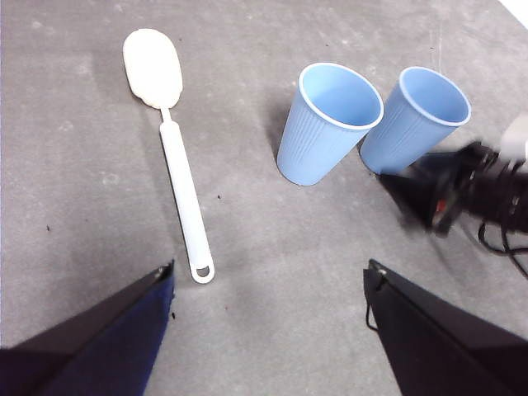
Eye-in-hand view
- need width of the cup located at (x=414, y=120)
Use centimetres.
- 7.1 centimetres
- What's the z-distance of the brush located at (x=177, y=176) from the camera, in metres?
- 0.346 metres
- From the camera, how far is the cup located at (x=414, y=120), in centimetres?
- 37.0 centimetres
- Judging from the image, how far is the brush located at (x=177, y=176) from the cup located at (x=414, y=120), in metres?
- 0.236 metres
